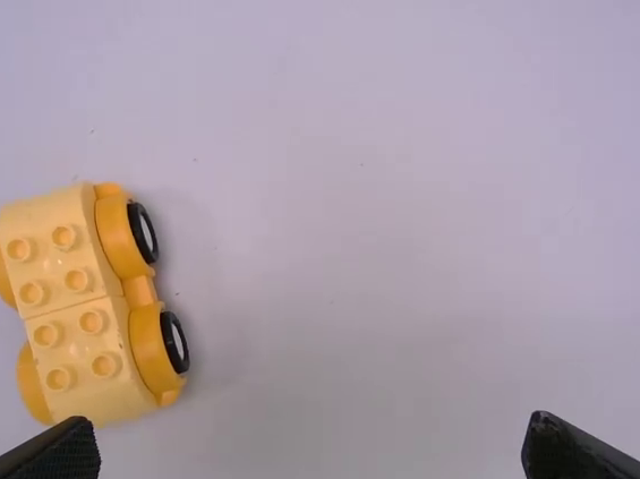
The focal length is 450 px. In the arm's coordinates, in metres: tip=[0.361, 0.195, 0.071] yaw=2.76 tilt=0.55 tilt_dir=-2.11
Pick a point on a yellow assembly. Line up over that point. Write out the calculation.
Yellow assembly: pixel (69, 254)
Spot straight below the gripper: (287, 375)
Error right in the image ≈ -0.080 m
Error up in the image ≈ 0.049 m
Image right, in the arm's axes = (cos(yaw), sin(yaw)) = (cos(2.76), sin(2.76)) = (-0.928, 0.372)
Image up, in the arm's axes = (-sin(yaw), cos(yaw)) = (-0.372, -0.928)
Move = error right * image right + error up * image up = -0.080 * (-0.928, 0.372) + 0.049 * (-0.372, -0.928) = (0.056, -0.075) m
Target = tip + move = (0.361, 0.195) + (0.056, -0.075) = (0.417, 0.120) m
Length of the move = sqrt(0.056^2 + (-0.075)^2) = 0.094 m
Lined up before the move (within 0.02 m)? 0.094 >= 0.02, so no
